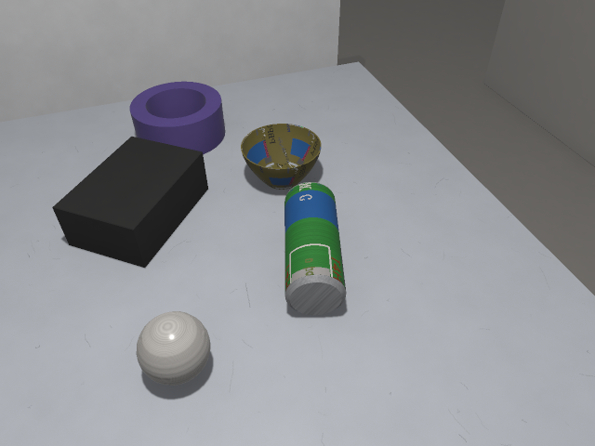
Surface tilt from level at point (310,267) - 9°
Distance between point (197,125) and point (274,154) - 0.100 meters
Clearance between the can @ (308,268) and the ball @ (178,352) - 0.073 meters
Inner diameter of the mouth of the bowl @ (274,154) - 0.089 meters
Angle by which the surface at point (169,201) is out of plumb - 0°
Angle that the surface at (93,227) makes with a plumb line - 0°
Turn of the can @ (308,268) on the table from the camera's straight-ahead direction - 1°
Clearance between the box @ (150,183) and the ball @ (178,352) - 0.094 meters
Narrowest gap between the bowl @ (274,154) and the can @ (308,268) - 0.028 meters
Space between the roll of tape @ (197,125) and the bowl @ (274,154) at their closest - 0.063 meters
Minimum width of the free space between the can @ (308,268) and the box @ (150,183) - 0.104 meters
